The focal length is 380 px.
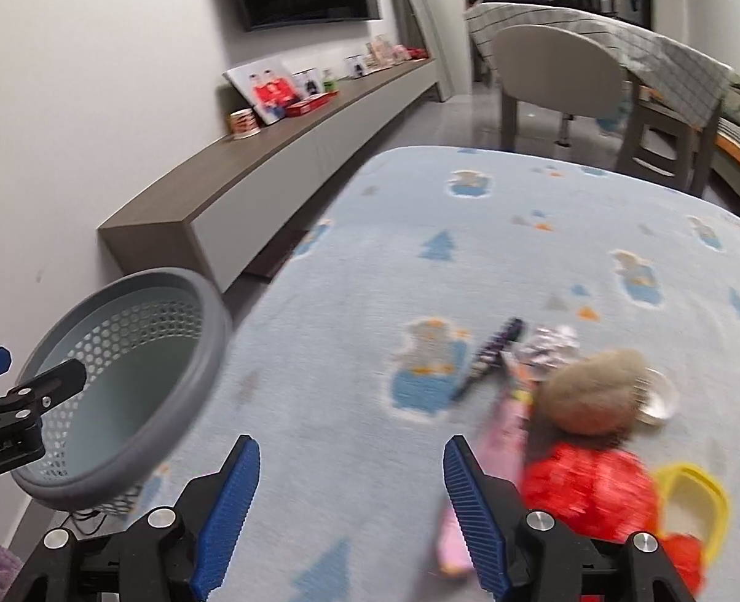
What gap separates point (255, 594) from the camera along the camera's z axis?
0.147m

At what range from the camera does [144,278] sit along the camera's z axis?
1.197 feet

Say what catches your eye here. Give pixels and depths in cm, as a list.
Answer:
- blue patterned tablecloth [565, 234]: 36.4 cm

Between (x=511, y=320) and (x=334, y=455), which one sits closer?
(x=334, y=455)

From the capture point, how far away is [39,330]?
23.12 inches

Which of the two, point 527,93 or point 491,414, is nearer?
point 491,414

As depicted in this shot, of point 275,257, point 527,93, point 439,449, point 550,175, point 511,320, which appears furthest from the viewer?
point 275,257

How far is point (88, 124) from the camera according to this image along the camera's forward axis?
0.635 metres

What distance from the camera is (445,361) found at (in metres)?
0.255

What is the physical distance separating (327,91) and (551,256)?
1.316 metres

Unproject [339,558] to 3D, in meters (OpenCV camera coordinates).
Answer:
(-0.015, 0.132, 0.163)

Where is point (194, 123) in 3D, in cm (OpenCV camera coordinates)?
(-50.8, -55.3, 95.8)

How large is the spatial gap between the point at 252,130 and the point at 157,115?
29.2 centimetres

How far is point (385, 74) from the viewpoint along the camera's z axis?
5.777 feet

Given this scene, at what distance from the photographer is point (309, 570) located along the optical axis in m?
0.158

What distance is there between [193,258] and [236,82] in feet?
2.273

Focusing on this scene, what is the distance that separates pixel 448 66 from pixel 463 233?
3.297 meters

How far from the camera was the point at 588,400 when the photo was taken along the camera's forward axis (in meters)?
0.163
